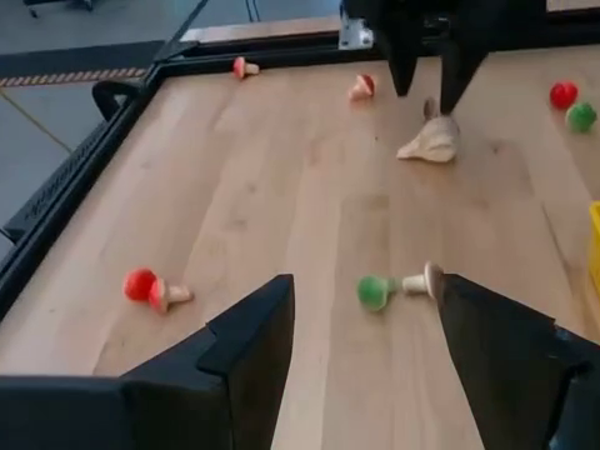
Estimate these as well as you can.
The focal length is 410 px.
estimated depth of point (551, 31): 0.54 m.
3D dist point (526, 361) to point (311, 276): 0.29 m.
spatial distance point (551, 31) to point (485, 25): 0.37 m.
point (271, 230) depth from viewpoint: 0.40 m.
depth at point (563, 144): 0.41 m.
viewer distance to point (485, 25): 0.27 m.
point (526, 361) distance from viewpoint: 0.07 m.
